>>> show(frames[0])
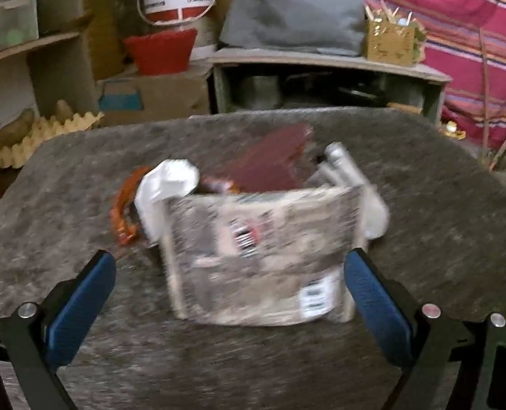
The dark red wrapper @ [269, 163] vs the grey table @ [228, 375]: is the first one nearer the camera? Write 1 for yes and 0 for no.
0
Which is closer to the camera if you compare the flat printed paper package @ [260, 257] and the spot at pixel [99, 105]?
the flat printed paper package @ [260, 257]
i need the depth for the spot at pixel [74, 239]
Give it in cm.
~23.6 cm
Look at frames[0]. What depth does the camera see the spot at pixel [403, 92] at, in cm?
~80.4 cm
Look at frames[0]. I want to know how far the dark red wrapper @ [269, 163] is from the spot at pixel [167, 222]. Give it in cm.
~11.9 cm
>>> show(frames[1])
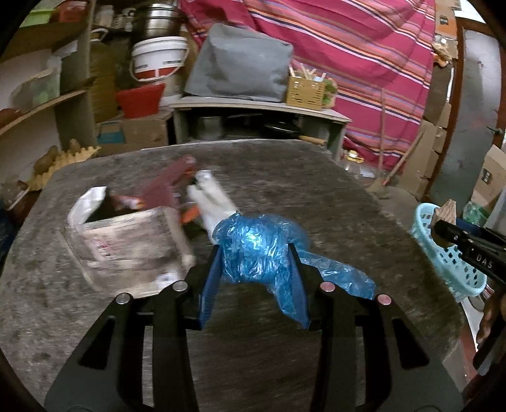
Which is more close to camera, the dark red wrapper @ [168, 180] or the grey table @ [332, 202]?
the dark red wrapper
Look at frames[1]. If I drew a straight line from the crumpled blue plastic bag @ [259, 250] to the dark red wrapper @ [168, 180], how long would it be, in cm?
~16.4 cm
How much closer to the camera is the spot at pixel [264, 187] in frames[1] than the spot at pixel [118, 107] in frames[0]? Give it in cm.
38.7 cm
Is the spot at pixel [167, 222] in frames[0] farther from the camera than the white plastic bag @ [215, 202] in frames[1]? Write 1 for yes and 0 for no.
0
